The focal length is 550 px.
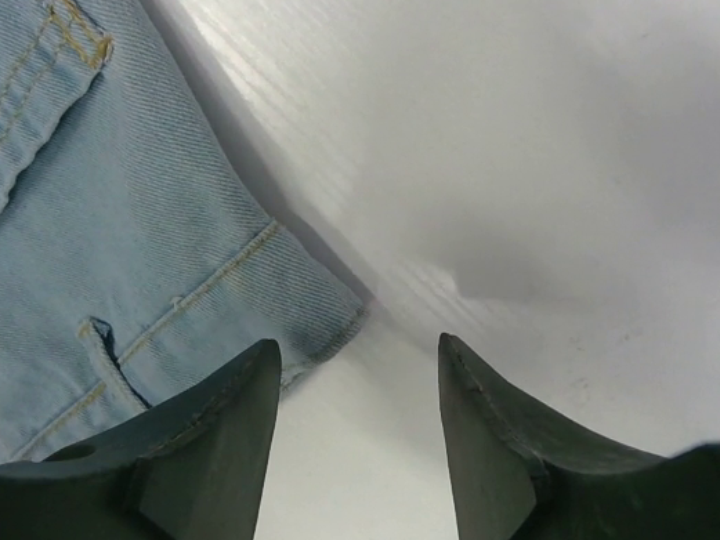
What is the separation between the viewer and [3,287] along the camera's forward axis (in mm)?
182

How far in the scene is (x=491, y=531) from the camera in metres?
0.078

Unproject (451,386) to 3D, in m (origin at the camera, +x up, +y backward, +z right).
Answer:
(-0.026, -0.119, 0.020)

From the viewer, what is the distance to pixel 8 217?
0.171 meters

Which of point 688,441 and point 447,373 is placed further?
point 688,441

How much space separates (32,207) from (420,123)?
120mm

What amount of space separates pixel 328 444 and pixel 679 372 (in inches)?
4.74

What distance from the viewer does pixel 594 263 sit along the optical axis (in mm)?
147

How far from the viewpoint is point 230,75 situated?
0.497 ft

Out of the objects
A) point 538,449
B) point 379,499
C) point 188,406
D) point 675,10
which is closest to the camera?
point 538,449

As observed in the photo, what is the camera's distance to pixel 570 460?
6.6cm

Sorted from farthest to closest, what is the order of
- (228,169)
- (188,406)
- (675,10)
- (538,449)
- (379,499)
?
(379,499), (228,169), (675,10), (188,406), (538,449)

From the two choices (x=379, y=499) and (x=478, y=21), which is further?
(x=379, y=499)

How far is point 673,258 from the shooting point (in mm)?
141

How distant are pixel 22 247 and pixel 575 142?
16.8 cm

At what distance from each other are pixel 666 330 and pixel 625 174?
0.156 ft

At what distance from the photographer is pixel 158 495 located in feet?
0.220

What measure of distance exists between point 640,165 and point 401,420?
111 mm

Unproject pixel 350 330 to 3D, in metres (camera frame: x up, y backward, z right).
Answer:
(-0.018, -0.165, -0.003)

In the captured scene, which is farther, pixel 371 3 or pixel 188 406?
pixel 371 3

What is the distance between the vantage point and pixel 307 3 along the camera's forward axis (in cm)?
13.8

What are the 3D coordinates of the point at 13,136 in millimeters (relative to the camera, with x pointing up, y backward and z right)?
(38, -155, -97)

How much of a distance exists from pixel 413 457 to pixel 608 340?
81 mm
